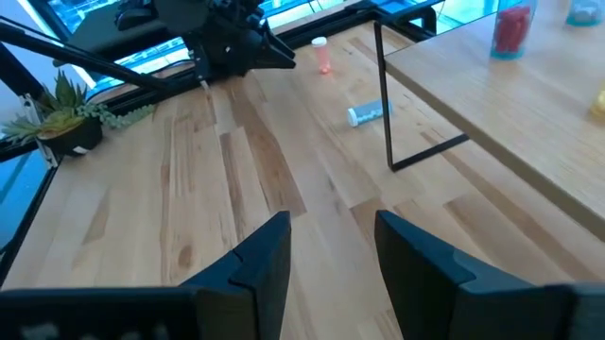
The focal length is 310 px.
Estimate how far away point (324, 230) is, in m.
0.340
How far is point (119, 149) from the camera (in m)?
0.571
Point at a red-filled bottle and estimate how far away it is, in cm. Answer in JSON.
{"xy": [505, 38], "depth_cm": 22.9}
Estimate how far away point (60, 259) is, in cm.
40.3
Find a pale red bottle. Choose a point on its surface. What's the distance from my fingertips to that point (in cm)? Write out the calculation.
Where the fingertips would meet: pixel (338, 222), depth ≈ 10.9 cm
Pale red bottle: pixel (319, 42), depth ≈ 57.3 cm
Forward = object depth − fingertip depth = 57.3 − 10.9 = 46.4 cm
Right of the fingertips ≈ 1.0 cm
Down from the fingertips ≈ -26.0 cm
Straight-line distance = √(forward² + right² + down²) = √(46.4² + 1.0² + (-26.0)²) = 53.2 cm
